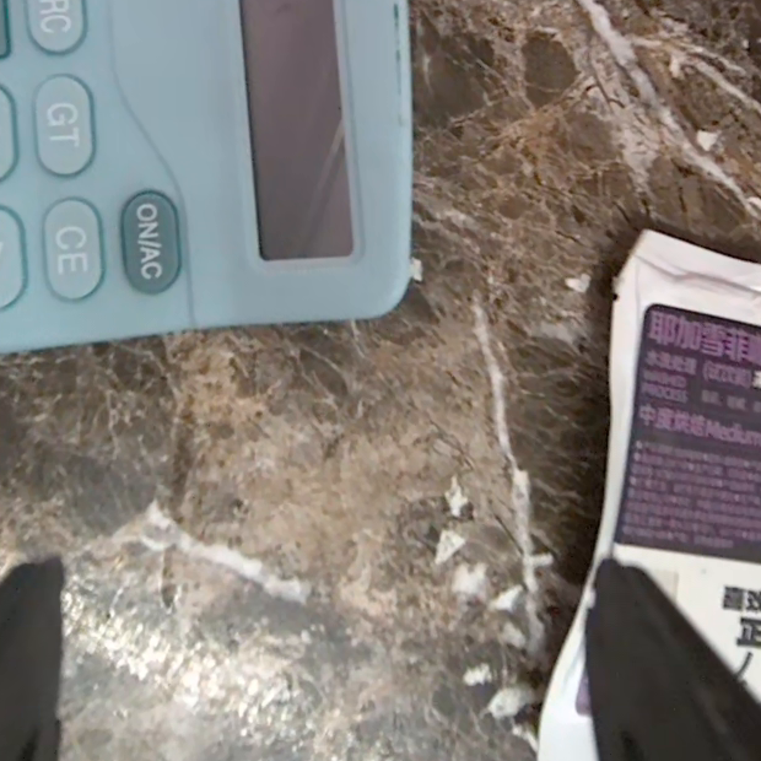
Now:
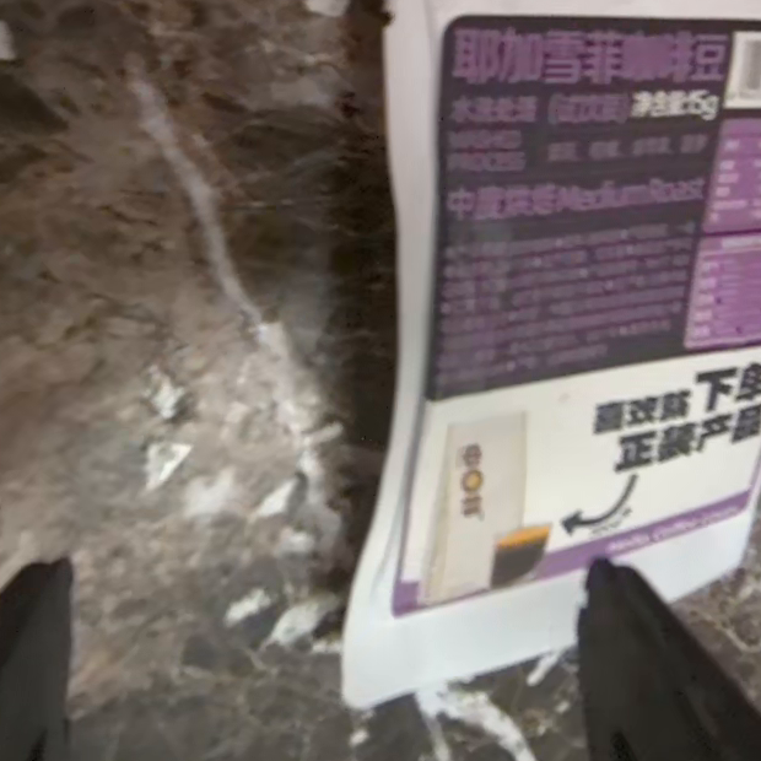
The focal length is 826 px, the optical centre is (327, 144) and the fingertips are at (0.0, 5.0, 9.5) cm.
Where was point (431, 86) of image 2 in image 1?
[636, 340]
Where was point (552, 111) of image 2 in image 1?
[705, 370]
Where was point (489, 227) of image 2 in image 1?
[663, 434]
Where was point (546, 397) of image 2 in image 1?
[691, 566]
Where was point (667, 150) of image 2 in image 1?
out of view
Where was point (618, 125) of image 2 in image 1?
[745, 389]
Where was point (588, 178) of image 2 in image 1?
[725, 419]
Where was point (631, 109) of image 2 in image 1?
[753, 381]
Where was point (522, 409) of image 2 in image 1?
[675, 570]
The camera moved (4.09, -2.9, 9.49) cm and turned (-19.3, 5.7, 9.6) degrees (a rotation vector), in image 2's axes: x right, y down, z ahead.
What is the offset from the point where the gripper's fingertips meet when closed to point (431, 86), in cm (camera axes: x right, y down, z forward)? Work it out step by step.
Same point in image 1: (636, 340)
Lens distortion: small
Corrected for the turn = (636, 340) rotated by (19.3, -5.7, -9.6) degrees = (546, 12)
Shift in x = 546 − 431 = 115 px
Pixels from centre = 546 − 327 = 219 px
Depth = (focal length × move right − pixels from centre × move ahead) / shift = (826 × 4.09 − 219 × 9.49) / 115 = (3378.34 − 2078.31) / 115 = 1300.03 / 115 = 11.3 cm
Right of the camera = (x − centre x) × depth / focal length = (431 − 327) × 11.3 / 826 = 1.4 cm
Down from the camera = (y − centre y) × depth / focal length = (86 − 144) × 11.3 / 826 = -0.8 cm
Offset = (right, down, depth) − fingertips = (1.4, -0.8, 11.3) − (0.0, 5.0, 9.5) = (1.4, -5.8, 1.8) cm
Between the fingers? no
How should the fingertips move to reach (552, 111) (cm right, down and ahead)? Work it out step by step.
Same point in image 1: (705, 370)
Lens distortion: small, but non-square pixels can throw off triangulation
Estimated depth ≈ 12.2 cm
Right of the camera = (x − centre x) × depth / focal length = (552 − 327) × 12.2 / 826 = 3.3 cm
Down from the camera = (y − centre y) × depth / focal length = (111 − 144) × 12.2 / 826 = -0.5 cm
Offset = (right, down, depth) − fingertips = (3.3, -0.5, 12.2) − (0.0, 5.0, 9.5) = (3.3, -5.5, 2.7) cm
Between the fingers? no
